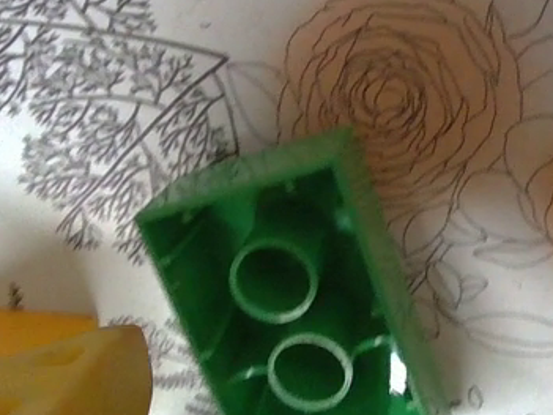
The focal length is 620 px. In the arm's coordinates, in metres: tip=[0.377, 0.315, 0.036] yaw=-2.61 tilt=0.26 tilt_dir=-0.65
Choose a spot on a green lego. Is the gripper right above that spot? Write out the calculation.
Green lego: pixel (271, 246)
Spot straight below the gripper: (362, 351)
Offset right in the image ≈ -0.013 m
Offset up in the image ≈ 0.018 m
Image right, in the arm's axes = (cos(yaw), sin(yaw)) = (cos(-2.61), sin(-2.61)) = (-0.862, -0.507)
Image up, in the arm's axes = (-sin(yaw), cos(yaw)) = (0.507, -0.862)
Move = offset right · image right + offset up · image up = -0.013 · (-0.862, -0.507) + 0.018 · (0.507, -0.862) = (0.020, -0.009) m
Target = tip + move = (0.377, 0.315) + (0.020, -0.009) = (0.397, 0.306) m
Length of the move = √(0.020² + (-0.009)²) = 0.022 m
Lined up (within 0.02 m)? 0.022 ≥ 0.02, so no
